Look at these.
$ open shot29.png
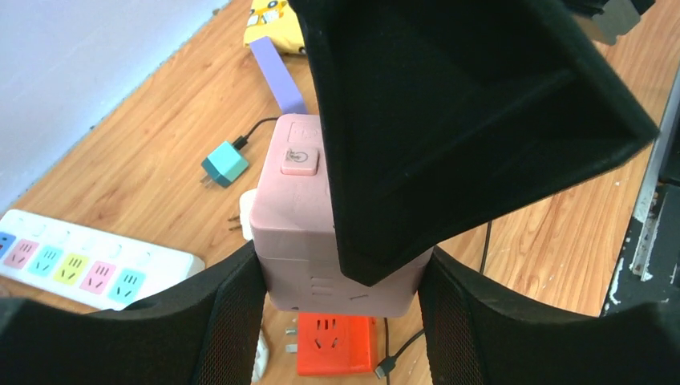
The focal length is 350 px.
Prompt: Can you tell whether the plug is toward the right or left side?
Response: Left.

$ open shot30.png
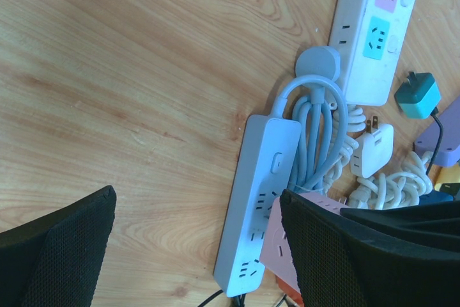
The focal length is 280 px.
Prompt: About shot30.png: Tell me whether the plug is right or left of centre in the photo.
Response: Right.

